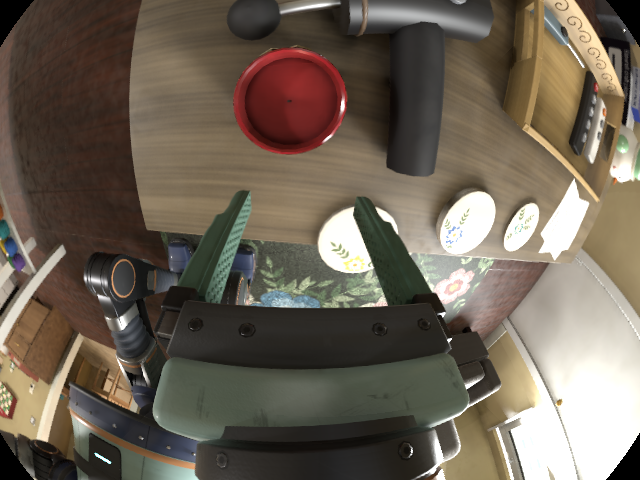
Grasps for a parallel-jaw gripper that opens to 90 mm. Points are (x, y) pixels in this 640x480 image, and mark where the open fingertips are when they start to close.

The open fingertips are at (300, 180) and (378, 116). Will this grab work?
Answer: No

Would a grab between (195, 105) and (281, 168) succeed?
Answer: No

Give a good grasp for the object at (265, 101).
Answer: [[238, 73], [353, 111]]

